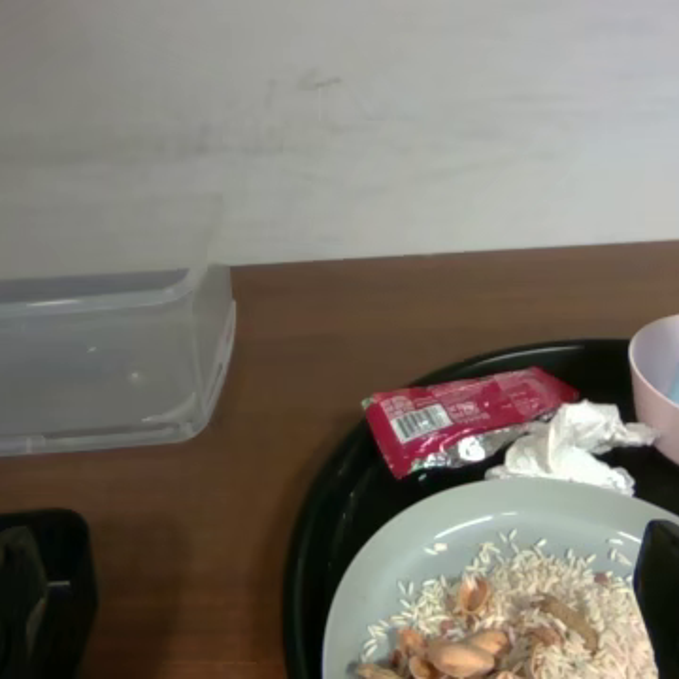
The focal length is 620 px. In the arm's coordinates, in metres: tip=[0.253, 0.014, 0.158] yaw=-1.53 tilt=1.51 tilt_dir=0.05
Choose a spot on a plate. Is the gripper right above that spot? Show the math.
Plate: at (495, 530)
Spot straight below the gripper: below the picture
Offset right in the picture ≈ 0.063 m
Offset up in the picture ≈ 0.150 m
Picture right, in the arm's axes = (cos(yaw), sin(yaw)) = (cos(-1.53), sin(-1.53)) = (0.041, -0.999)
Picture up, in the arm's axes = (-sin(yaw), cos(yaw)) = (0.999, 0.041)
Move = offset right × picture right + offset up × picture up = 0.063 × (0.041, -0.999) + 0.150 × (0.999, 0.041) = (0.152, -0.057) m
Target = tip + move = (0.253, 0.014) + (0.152, -0.057) = (0.405, -0.043) m
Length of the move = √(0.152² + (-0.057)²) = 0.162 m
Lined up (within 0.02 m)? 0.162 ≥ 0.02, so no
